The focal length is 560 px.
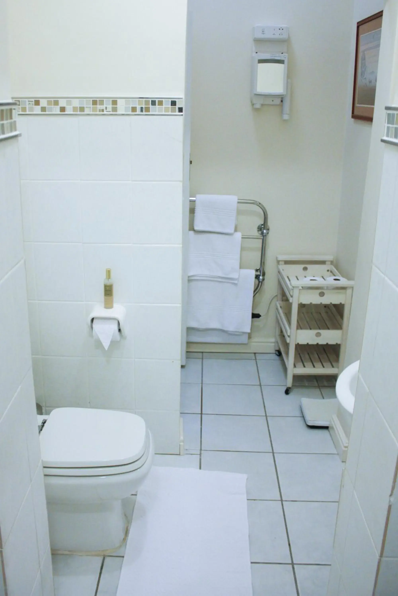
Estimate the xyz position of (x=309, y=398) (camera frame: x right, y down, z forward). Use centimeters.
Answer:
(61, 56, 308)

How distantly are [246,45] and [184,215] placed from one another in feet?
3.34

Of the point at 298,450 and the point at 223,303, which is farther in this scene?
the point at 223,303

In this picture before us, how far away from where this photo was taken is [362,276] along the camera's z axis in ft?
7.72

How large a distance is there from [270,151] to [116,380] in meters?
1.67

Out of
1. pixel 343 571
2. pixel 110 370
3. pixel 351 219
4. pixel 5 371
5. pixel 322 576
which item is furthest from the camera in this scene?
pixel 351 219

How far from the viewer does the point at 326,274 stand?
132 inches

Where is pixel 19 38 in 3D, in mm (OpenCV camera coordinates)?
(-664, -963, 2062)

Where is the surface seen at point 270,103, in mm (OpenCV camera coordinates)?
(405, -1106, 3156)

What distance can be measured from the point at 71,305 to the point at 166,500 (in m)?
0.91

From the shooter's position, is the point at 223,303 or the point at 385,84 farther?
the point at 223,303

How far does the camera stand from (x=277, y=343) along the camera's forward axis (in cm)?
358

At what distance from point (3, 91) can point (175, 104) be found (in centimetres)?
106

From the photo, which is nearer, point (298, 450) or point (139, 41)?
point (139, 41)

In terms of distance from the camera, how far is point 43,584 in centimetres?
156

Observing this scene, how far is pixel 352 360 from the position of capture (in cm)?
253

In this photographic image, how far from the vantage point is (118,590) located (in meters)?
1.89

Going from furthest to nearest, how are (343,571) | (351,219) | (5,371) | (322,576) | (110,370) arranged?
(351,219) → (110,370) → (322,576) → (343,571) → (5,371)

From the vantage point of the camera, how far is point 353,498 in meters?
1.41

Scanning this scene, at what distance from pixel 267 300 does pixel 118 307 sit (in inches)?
57.2

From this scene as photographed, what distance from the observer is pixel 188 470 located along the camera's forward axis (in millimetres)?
2490

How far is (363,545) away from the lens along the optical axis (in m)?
1.32

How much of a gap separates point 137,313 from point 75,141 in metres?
0.74
